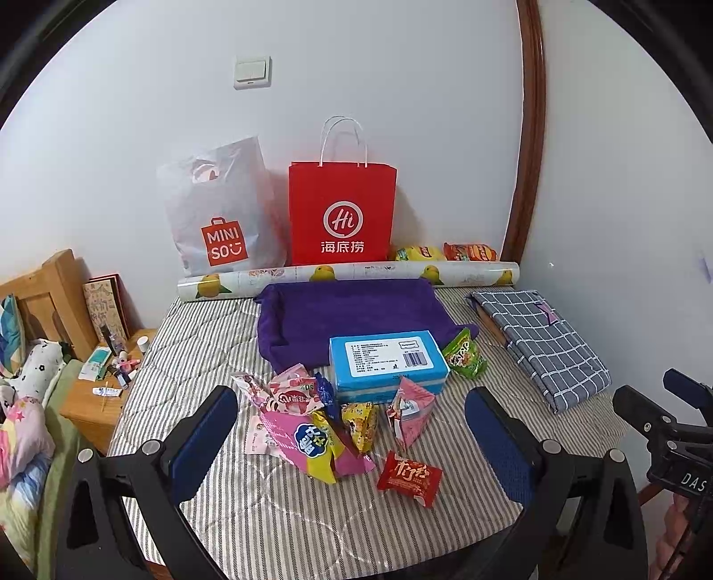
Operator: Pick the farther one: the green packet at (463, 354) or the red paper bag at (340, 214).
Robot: red paper bag
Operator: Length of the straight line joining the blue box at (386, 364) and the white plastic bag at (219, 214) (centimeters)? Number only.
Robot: 42.5
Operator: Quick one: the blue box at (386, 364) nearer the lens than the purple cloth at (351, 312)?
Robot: yes
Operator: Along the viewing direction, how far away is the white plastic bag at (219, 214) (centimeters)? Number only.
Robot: 47.8
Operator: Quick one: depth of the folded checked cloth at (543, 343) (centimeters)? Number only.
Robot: 45.1
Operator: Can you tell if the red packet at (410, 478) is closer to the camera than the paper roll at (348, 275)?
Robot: yes
